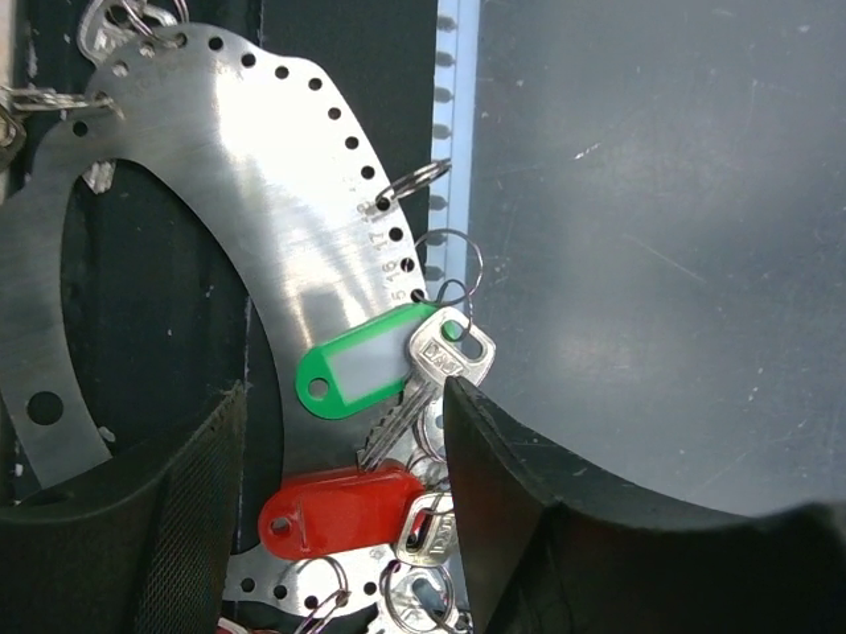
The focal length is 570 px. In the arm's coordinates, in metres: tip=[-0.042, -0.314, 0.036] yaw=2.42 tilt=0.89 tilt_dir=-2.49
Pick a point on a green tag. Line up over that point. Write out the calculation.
Green tag: pixel (352, 370)
Going straight down, the gripper lands at: (335, 384)
Gap right in the image ~ 0.005 m
Gap up in the image ~ 0.004 m
Image right, in the arm's axes = (cos(yaw), sin(yaw)) = (cos(2.42), sin(2.42)) = (-0.751, 0.661)
Image up, in the arm's axes = (-sin(yaw), cos(yaw)) = (-0.661, -0.751)
Move = gap right * image right + gap up * image up = 0.005 * (-0.751, 0.661) + 0.004 * (-0.661, -0.751) = (-0.006, 0.000) m
Goal = tip + move = (-0.042, -0.314) + (-0.006, 0.000) = (-0.048, -0.314) m
Distance to move = sqrt((-0.006)**2 + 0.000**2) = 0.006 m
Lined up before the move (within 0.02 m)? 0.006 < 0.02, so yes
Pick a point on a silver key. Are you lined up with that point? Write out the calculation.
Silver key: pixel (426, 353)
Going straight down, the gripper lands at: (335, 384)
Gap right in the image ~ 0.025 m
Gap up in the image ~ 0.009 m
Image right, in the arm's axes = (cos(yaw), sin(yaw)) = (cos(2.42), sin(2.42)) = (-0.751, 0.661)
Image up, in the arm's axes = (-sin(yaw), cos(yaw)) = (-0.661, -0.751)
Move = gap right * image right + gap up * image up = 0.025 * (-0.751, 0.661) + 0.009 * (-0.661, -0.751) = (-0.025, 0.010) m
Goal = tip + move = (-0.042, -0.314) + (-0.025, 0.010) = (-0.067, -0.304) m
Distance to move = sqrt((-0.025)**2 + 0.010**2) = 0.027 m
Lined up (within 0.02 m)? 0.027 >= 0.02, so no
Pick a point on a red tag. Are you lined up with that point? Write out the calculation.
Red tag: pixel (336, 509)
Going straight down, the gripper lands at: (335, 384)
Gap right in the image ~ -0.001 m
Gap up in the image ~ -0.035 m
Image right, in the arm's axes = (cos(yaw), sin(yaw)) = (cos(2.42), sin(2.42)) = (-0.751, 0.661)
Image up, in the arm's axes = (-sin(yaw), cos(yaw)) = (-0.661, -0.751)
Move = gap right * image right + gap up * image up = -0.001 * (-0.751, 0.661) + (-0.035) * (-0.661, -0.751) = (0.024, 0.026) m
Goal = tip + move = (-0.042, -0.314) + (0.024, 0.026) = (-0.018, -0.288) m
Distance to move = sqrt(0.024**2 + 0.026**2) = 0.035 m
Lined up (within 0.02 m)? 0.035 >= 0.02, so no
